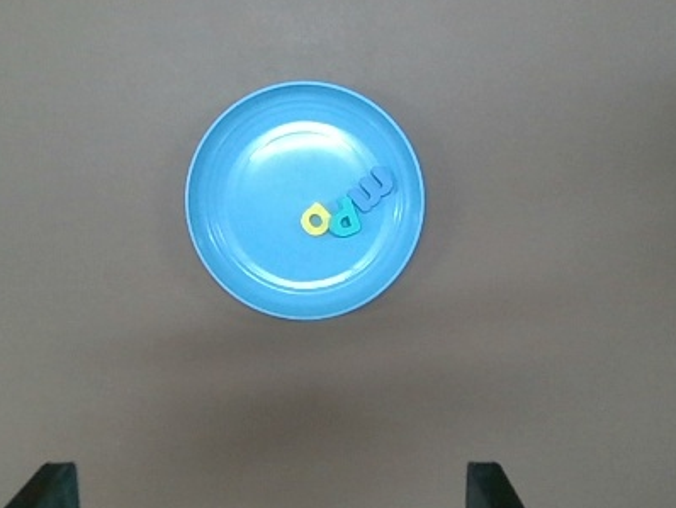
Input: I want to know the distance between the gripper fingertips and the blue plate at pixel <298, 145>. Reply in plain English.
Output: The distance from the fingertips to the blue plate at pixel <298, 145> is 417 mm.
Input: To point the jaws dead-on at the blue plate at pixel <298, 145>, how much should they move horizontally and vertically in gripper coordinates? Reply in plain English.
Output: The in-plane displacement from the gripper axis to the blue plate at pixel <298, 145> amounts to 6 mm to the left and 98 mm up.
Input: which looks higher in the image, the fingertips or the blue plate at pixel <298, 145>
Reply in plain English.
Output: In the image, the blue plate at pixel <298, 145> appears higher than the fingertips.
